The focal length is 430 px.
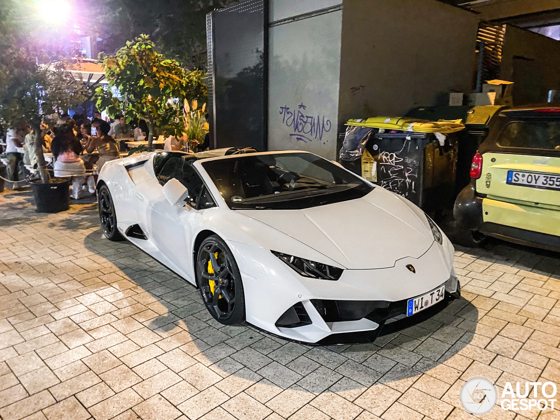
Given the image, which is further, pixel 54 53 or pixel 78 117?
pixel 78 117

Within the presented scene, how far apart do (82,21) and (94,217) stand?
8400mm

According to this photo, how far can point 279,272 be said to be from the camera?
283 centimetres

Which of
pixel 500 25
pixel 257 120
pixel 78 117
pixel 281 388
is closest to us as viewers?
pixel 281 388

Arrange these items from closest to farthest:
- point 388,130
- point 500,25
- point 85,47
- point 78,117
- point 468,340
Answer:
point 468,340, point 388,130, point 500,25, point 78,117, point 85,47

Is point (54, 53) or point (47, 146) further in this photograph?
point (47, 146)

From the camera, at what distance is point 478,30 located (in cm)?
906

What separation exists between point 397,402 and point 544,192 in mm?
2685

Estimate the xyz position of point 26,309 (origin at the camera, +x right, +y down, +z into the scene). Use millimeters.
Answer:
(-2203, 867, 3775)

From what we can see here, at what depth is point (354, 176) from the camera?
170 inches

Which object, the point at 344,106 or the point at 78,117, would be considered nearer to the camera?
the point at 344,106

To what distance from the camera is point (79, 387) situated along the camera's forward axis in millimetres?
2682

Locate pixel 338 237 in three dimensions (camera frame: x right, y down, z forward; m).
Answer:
(0.42, 0.20, 3.10)

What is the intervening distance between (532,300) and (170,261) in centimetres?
329

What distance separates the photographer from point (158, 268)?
4.71 meters

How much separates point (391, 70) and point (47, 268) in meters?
5.82

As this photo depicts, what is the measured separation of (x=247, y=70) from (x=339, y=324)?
6.42 meters

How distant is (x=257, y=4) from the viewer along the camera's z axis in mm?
7660

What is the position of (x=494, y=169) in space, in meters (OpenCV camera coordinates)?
(2.19, -0.42, 4.43)

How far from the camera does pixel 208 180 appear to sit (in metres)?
3.73

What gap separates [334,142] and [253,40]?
108 inches

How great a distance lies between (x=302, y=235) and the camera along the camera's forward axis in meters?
3.06

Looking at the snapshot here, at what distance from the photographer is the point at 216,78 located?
8953mm
